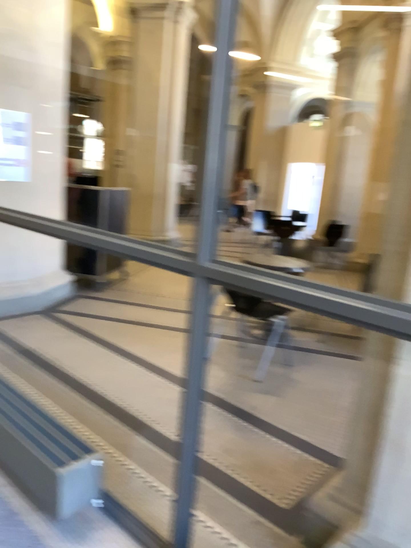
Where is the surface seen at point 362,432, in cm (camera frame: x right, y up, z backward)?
(59, -60, -174)

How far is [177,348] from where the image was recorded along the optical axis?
3.80 metres

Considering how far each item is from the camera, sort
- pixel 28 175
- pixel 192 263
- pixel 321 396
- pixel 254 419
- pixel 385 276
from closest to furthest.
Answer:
pixel 192 263 < pixel 385 276 < pixel 254 419 < pixel 321 396 < pixel 28 175

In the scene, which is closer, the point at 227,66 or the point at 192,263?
the point at 227,66

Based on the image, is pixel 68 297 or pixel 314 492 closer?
pixel 314 492

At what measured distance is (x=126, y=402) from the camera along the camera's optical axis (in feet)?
9.50

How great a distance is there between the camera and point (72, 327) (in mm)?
4121

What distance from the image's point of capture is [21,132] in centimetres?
411

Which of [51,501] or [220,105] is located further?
[51,501]

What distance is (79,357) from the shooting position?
3.50 metres

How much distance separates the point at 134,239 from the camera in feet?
5.50

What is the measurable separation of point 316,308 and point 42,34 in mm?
4144

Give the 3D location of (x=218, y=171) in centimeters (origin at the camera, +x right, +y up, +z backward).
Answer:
(4, 30, -136)

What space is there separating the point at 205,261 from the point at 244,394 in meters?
1.95

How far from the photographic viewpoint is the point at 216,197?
4.48ft

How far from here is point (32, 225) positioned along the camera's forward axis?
6.88ft

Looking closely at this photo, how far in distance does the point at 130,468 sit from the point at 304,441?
0.99 meters

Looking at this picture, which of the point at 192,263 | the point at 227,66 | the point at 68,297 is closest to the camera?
the point at 227,66

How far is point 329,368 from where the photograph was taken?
143 inches

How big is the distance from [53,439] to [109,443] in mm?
622

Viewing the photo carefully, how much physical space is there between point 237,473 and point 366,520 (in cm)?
74

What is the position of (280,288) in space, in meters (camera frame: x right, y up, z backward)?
(0.20, -0.04, -1.23)

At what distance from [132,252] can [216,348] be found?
237 cm
